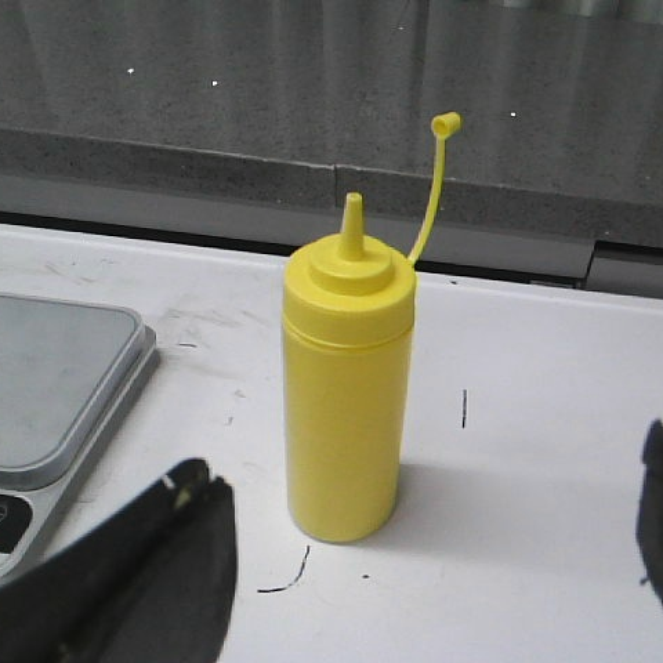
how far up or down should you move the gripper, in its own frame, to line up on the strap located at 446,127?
up: 4.2 cm
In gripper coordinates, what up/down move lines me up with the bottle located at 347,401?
down: 7.6 cm
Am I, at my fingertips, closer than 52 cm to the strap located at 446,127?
yep
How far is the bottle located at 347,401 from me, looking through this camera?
approximately 31.3 cm
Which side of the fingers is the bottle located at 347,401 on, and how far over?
left: 3.7 cm
